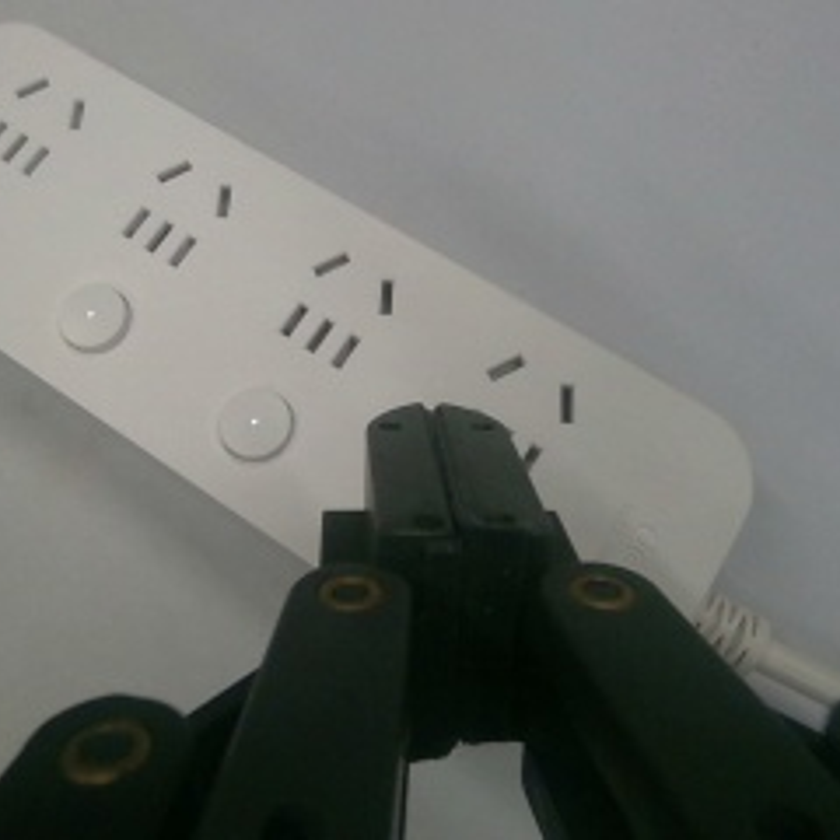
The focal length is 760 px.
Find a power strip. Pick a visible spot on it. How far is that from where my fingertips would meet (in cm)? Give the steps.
Where the fingertips would meet: pixel (409, 464), depth ≈ 11.2 cm
Power strip: pixel (187, 299), depth ≈ 15.9 cm
Forward = object depth - fingertip depth = 15.9 - 11.2 = 4.7 cm
Right of the fingertips ≈ -4.3 cm
Down from the fingertips ≈ -3.2 cm
Straight-line distance = √(forward² + right² + down²) = √(4.7² + (-4.3)² + (-3.2)²) = 7.1 cm
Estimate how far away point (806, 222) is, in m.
0.187
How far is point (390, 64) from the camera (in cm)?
20.7
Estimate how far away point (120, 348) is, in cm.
15.7
